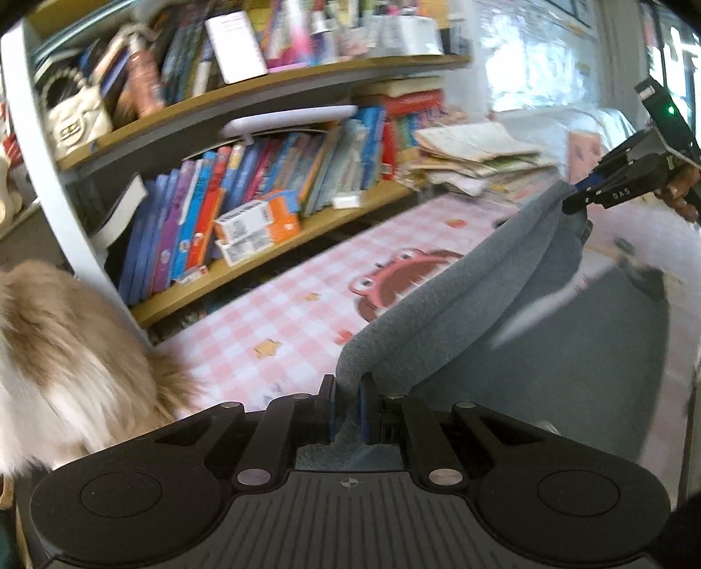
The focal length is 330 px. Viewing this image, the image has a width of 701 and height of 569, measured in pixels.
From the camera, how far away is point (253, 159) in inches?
21.04

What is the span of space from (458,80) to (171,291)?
84.2 cm

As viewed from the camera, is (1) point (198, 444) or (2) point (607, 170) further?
(2) point (607, 170)

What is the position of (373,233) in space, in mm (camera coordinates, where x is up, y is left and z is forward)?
(129, -43, 613)

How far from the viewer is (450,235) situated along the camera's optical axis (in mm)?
550

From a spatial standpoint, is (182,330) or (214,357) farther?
(182,330)

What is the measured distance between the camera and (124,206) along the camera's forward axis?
397mm

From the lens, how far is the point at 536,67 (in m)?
1.217

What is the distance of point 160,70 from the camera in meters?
0.365

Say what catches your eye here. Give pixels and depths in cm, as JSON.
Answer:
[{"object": "pink-checked bench", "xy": [271, 314], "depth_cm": 47.8}]

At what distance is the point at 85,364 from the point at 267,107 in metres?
0.543

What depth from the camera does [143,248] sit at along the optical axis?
0.478 meters

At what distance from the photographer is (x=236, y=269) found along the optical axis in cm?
53.5

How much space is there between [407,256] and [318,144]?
0.294m

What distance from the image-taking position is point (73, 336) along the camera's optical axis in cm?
25.6

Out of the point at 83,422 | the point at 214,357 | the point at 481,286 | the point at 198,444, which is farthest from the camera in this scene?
the point at 214,357

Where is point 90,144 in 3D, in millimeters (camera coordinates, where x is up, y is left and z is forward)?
(219, 363, 306)

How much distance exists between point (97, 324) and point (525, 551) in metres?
0.417
